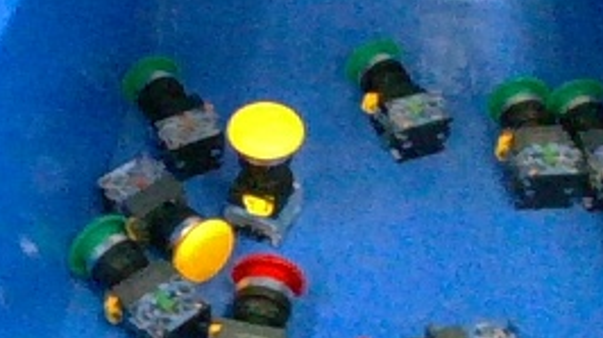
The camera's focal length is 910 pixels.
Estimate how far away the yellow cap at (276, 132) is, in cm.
50.8
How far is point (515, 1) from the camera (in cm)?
67.9
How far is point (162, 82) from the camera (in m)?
0.556
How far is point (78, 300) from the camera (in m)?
0.475
